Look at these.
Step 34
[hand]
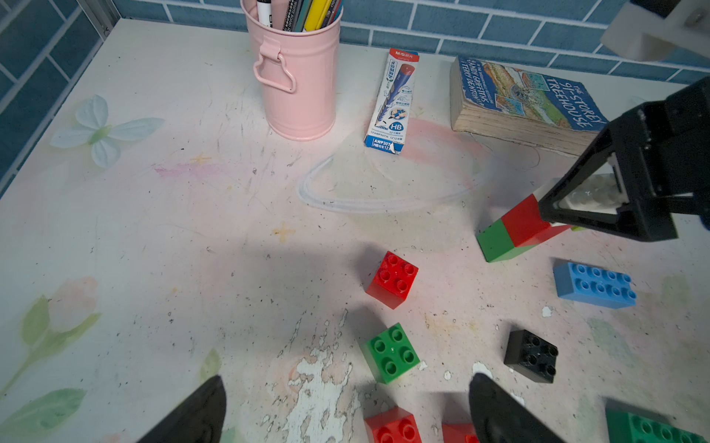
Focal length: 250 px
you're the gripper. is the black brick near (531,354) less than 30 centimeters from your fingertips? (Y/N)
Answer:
Y
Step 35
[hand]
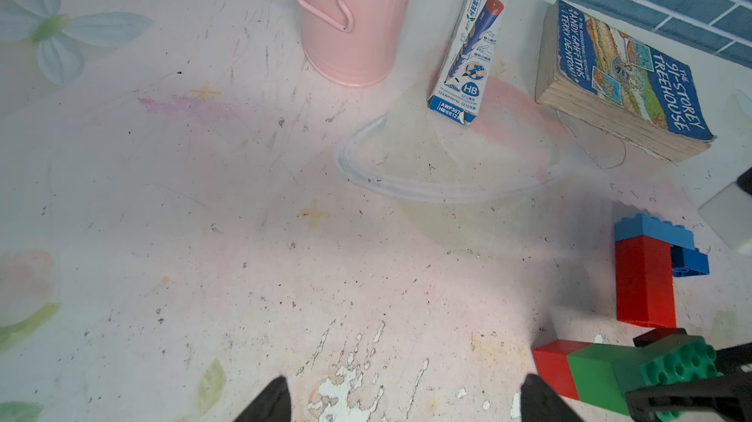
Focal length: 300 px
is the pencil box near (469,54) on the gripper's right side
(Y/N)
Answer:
Y
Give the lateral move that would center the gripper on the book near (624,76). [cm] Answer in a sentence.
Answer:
That's 25.6 centimeters right.
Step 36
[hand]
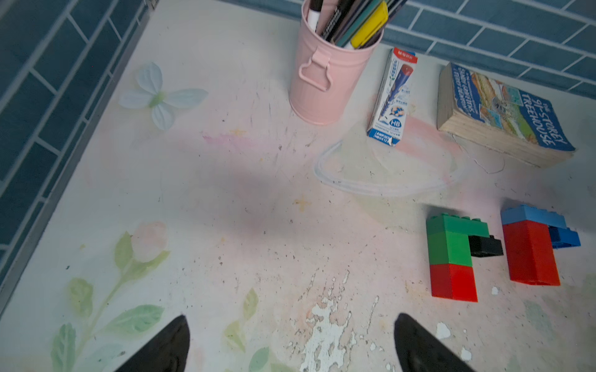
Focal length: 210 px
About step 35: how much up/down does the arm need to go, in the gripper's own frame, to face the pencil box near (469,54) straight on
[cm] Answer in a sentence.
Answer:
Move 7.8 centimeters up.
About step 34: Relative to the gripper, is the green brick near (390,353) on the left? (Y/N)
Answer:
N
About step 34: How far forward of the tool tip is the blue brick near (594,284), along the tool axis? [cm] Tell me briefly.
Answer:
About 14.2 centimeters, forward only.
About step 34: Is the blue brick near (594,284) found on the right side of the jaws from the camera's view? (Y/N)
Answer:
Y
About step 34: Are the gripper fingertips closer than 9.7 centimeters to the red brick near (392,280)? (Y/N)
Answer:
N
